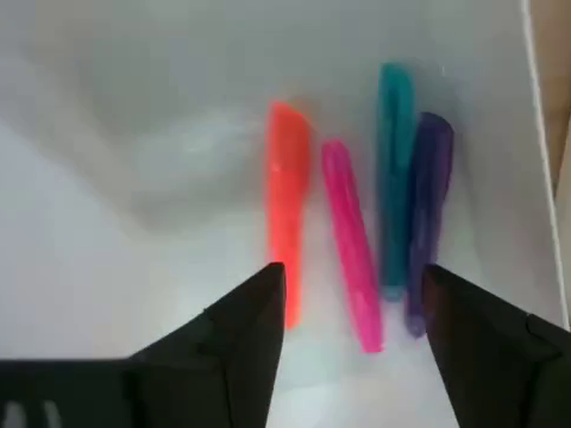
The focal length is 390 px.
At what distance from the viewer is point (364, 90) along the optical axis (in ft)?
0.45

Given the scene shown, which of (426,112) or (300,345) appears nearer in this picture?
(426,112)

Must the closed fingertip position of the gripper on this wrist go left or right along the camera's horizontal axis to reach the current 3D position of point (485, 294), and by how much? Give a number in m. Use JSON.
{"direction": "right", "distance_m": 0.024}

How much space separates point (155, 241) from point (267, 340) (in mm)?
90

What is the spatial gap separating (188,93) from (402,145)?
7.9 centimetres

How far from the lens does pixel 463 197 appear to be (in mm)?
144

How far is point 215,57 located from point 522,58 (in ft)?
0.35

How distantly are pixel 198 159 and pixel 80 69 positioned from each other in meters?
0.05

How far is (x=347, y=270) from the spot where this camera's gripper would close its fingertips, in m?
0.04

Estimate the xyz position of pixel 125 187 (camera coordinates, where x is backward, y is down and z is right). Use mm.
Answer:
(-153, -10, -60)

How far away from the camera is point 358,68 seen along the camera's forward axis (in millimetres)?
135

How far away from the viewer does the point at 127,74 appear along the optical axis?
5.43 inches

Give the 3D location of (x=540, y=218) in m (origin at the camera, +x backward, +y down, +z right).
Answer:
(-0.140, 0.002, 0.099)

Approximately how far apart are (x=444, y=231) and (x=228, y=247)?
3.41 inches

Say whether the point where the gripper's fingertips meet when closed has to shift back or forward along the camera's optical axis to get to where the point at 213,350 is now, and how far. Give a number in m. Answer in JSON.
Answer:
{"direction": "back", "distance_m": 0.047}

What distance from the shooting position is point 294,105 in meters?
0.14

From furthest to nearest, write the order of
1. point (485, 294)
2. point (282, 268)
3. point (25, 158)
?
1. point (25, 158)
2. point (282, 268)
3. point (485, 294)

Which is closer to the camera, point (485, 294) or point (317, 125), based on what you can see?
point (485, 294)

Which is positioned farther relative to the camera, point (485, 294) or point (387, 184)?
point (387, 184)

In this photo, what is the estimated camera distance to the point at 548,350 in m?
0.06

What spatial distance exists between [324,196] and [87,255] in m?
0.10

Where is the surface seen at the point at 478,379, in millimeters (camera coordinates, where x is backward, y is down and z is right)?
(-72, 33, 38)

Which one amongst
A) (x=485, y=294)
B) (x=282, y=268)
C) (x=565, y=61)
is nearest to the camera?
(x=485, y=294)

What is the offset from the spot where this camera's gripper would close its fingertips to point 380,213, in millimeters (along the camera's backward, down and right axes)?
(-38, -20, 15)

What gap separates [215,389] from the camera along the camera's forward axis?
54 mm

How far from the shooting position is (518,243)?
144 mm

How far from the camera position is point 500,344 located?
6.5 centimetres
